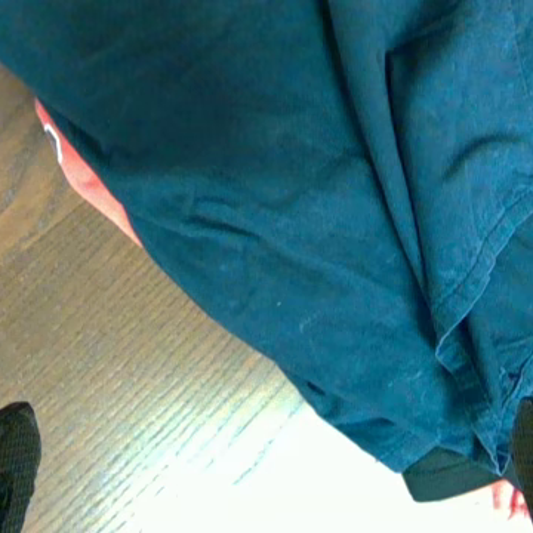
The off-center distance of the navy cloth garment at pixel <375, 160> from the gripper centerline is 4.6 centimeters right.
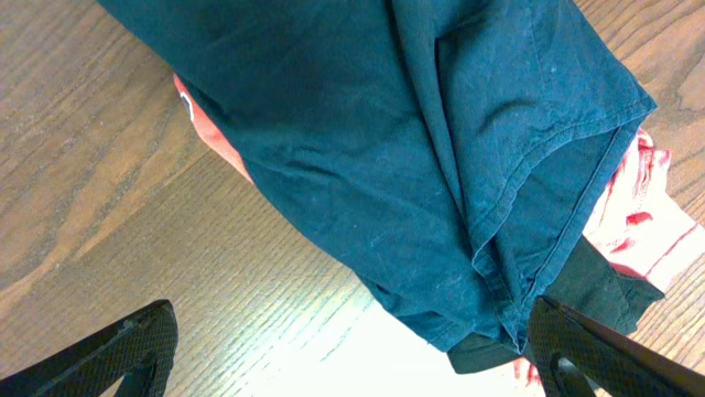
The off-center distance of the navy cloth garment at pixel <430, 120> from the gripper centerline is 4.8 centimeters right.
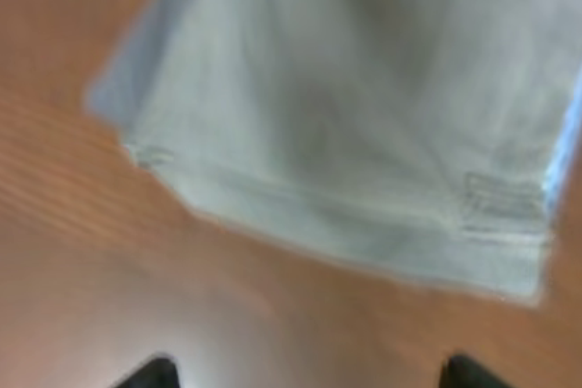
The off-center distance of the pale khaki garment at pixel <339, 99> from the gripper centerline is 1.9 centimeters right.
